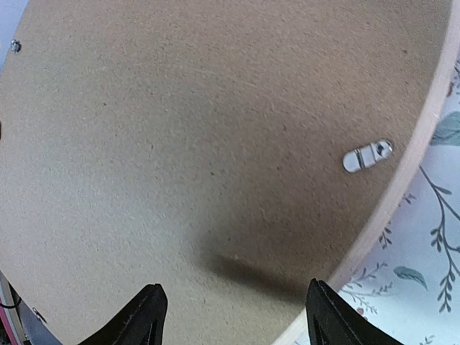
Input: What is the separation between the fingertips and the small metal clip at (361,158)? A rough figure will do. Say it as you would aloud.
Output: seventy-eight millimetres
